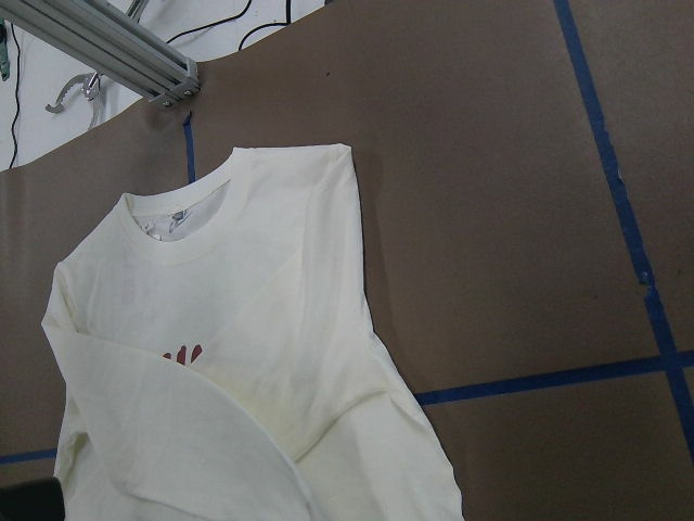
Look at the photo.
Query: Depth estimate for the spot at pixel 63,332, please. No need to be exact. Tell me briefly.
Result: Around 24 inches.
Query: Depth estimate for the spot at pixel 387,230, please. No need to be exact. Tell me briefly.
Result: Around 18 inches.
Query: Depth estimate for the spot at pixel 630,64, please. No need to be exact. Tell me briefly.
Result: Around 15 inches.
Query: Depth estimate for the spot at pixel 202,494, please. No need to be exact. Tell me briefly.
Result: Around 19 inches.
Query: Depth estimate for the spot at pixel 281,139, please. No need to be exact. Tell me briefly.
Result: Around 20 inches.
